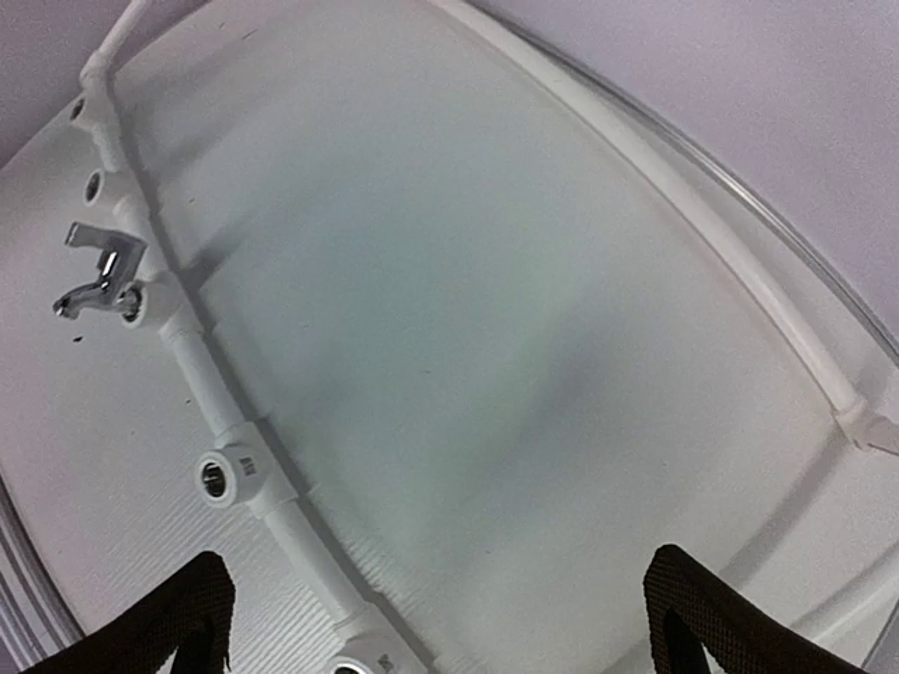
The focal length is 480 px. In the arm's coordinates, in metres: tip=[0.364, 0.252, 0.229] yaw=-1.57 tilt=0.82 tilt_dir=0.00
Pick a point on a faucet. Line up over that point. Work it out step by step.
Faucet: at (110, 294)
Going straight down, the gripper lands at: (443, 531)
Offset right in the picture ≈ -0.231 m
Offset up in the picture ≈ 0.142 m
Picture right, in the arm's axes = (cos(yaw), sin(yaw)) = (cos(-1.57), sin(-1.57)) = (0.001, -1.000)
Picture up, in the arm's axes = (-sin(yaw), cos(yaw)) = (1.000, 0.001)
Move = offset right × picture right + offset up × picture up = -0.231 × (0.001, -1.000) + 0.142 × (1.000, 0.001) = (0.142, 0.231) m
Target = tip + move = (0.364, 0.252) + (0.142, 0.231) = (0.506, 0.483) m
Distance to move = √(0.142² + 0.231²) = 0.271 m
Lined up to begin with (within 0.02 m)? 0.271 ≥ 0.02, so no
